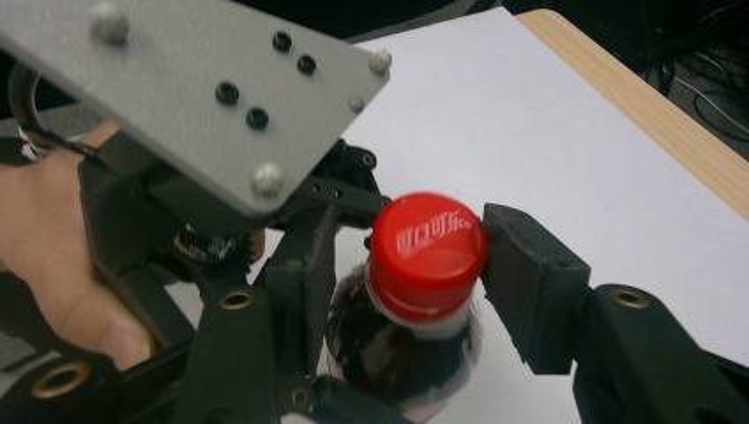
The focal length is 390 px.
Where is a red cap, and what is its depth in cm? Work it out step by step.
Location: (428, 258)
Endpoints: (373, 235), (474, 279)
Apparent span = sqrt((474 - 373)^2 + (279 - 235)^2) = 110 px
Actual span ≈ 2.4 cm
Distance from the camera = focal length * actual span / apparent span = 390 * 2.4 / 110 = 8.5 cm
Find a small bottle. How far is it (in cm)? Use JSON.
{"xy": [403, 327], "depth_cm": 10.1}
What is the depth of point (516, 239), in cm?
9.7
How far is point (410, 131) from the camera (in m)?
0.397
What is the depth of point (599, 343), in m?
0.076
